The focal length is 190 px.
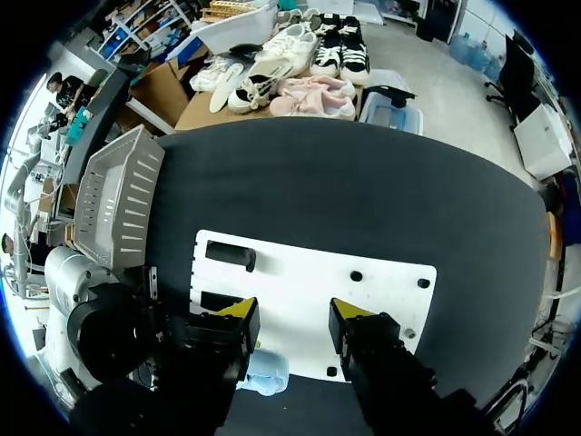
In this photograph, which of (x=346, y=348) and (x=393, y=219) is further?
(x=393, y=219)

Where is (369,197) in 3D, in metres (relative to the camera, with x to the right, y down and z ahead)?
(0.086, -0.035, 0.204)

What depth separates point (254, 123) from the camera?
0.811 ft

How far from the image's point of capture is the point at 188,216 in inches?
9.73

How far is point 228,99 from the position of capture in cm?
50.3

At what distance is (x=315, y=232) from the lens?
21.1 centimetres

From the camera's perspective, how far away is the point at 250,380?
0.097m

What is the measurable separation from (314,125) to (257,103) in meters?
0.410

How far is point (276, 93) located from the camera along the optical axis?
1.663 feet

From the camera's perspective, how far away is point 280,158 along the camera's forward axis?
231 mm

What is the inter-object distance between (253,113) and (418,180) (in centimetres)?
54.5

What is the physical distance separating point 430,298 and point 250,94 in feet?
2.157

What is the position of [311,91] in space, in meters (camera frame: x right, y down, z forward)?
(0.046, -0.369, 0.420)

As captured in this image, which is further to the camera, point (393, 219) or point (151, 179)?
point (151, 179)

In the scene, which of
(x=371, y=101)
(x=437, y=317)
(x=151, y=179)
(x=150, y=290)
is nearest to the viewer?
(x=150, y=290)

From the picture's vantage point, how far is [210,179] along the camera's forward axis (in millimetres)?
247

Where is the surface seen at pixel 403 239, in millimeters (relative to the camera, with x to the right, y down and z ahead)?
(123, 13, 192)

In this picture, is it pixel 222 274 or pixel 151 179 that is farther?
pixel 151 179

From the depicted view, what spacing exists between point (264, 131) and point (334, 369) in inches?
12.60

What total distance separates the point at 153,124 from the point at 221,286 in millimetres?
1431

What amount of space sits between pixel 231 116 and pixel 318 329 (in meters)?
0.652

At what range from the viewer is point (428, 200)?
0.190 meters

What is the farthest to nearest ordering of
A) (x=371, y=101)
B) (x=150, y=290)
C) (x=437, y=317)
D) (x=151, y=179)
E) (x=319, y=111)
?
(x=371, y=101) → (x=319, y=111) → (x=151, y=179) → (x=437, y=317) → (x=150, y=290)
